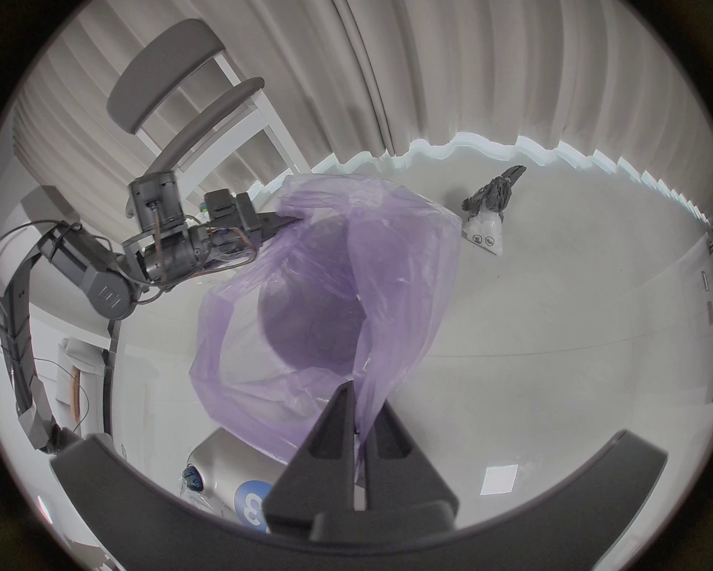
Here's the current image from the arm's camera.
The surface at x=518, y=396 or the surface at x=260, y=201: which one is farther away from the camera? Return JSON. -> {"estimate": "surface at x=260, y=201"}
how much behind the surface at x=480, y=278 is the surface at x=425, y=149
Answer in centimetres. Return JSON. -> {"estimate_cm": 21.6}
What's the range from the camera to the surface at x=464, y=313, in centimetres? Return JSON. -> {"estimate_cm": 38.2}
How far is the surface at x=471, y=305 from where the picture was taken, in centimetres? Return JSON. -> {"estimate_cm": 38.2}
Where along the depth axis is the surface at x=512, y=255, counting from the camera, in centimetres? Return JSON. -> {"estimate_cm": 38.4}
